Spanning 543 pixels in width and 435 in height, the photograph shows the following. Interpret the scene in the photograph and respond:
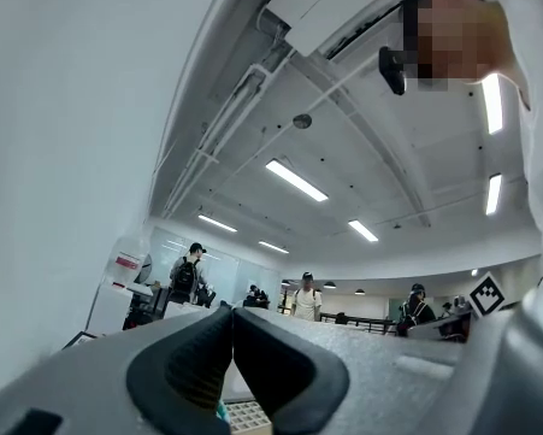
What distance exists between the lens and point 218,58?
64.61 inches

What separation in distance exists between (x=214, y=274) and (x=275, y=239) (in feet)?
7.892

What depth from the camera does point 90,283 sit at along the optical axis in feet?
2.671

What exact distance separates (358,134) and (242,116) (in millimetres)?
1915

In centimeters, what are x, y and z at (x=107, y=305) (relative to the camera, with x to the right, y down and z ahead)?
(-129.7, 74.3, 102.0)

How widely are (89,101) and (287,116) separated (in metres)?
2.775

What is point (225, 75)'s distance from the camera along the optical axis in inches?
78.09

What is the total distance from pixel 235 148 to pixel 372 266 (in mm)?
4903

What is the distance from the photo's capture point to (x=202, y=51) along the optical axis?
1.124 m

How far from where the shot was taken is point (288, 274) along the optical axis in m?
6.213

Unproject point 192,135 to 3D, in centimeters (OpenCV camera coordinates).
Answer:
(-137.7, -149.6, 288.9)

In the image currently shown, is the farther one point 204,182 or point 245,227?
point 245,227

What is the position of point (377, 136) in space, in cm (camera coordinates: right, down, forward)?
(161.8, -118.0, 251.9)

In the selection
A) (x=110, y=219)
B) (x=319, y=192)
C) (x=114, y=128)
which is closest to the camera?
(x=114, y=128)

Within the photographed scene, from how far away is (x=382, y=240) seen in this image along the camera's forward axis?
5.229 metres

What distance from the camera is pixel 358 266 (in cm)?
537.6

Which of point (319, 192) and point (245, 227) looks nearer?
point (319, 192)

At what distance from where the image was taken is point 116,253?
117.8 centimetres

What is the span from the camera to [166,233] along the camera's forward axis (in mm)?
4659

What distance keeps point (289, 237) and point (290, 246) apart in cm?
30.5

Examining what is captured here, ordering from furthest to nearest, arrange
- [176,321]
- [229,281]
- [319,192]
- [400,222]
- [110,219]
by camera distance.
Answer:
[229,281] → [400,222] → [319,192] → [110,219] → [176,321]

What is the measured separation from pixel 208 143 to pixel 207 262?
3912 millimetres

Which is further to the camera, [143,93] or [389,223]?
[389,223]
